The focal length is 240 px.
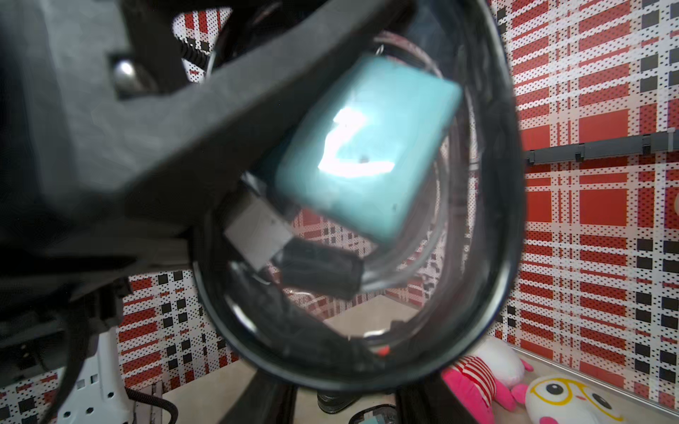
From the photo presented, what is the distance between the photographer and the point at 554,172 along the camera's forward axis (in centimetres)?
54.2

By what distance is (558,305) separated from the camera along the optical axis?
57.3cm

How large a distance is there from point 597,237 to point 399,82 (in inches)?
27.47

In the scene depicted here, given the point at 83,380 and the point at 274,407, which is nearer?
the point at 274,407

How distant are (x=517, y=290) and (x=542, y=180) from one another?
0.922 feet

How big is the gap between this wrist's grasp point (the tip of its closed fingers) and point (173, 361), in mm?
737

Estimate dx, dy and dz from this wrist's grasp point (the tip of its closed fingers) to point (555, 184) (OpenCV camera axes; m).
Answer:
(0.489, -0.102, 0.449)

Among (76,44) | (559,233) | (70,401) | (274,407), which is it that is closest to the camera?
(76,44)

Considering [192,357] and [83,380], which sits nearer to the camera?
[83,380]

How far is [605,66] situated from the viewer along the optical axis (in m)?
0.46

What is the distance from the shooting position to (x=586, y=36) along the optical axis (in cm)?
47.6

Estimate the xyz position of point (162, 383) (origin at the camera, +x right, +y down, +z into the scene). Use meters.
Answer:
(-0.448, 0.408, 0.592)

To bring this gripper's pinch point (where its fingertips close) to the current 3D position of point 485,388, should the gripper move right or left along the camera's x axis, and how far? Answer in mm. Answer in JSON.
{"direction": "right", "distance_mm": 254}

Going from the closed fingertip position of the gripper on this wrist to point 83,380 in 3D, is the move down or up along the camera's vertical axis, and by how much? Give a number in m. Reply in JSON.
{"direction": "down", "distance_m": 0.135}

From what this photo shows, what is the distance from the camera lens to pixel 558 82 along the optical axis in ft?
1.69

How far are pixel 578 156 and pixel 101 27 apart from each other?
2.236 feet

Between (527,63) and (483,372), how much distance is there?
636mm

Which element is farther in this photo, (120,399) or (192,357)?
(192,357)

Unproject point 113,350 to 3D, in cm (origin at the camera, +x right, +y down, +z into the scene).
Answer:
(-28.8, 16.6, 29.8)

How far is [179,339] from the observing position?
612mm

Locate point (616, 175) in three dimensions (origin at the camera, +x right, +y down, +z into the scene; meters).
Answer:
(0.543, -0.061, 0.468)

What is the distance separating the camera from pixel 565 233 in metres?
0.54

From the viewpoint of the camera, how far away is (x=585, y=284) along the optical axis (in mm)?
530

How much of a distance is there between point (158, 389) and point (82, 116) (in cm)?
78.5

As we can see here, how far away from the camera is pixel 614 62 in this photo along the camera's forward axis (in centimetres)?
45.0

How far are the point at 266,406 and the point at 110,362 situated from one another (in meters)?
0.37

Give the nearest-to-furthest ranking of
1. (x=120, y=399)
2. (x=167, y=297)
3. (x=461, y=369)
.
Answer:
(x=120, y=399), (x=461, y=369), (x=167, y=297)
